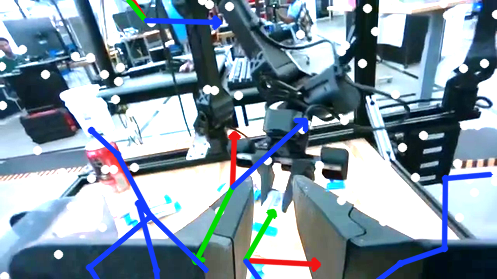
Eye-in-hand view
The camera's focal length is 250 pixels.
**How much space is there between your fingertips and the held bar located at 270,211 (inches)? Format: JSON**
{"result_in": 9.7}

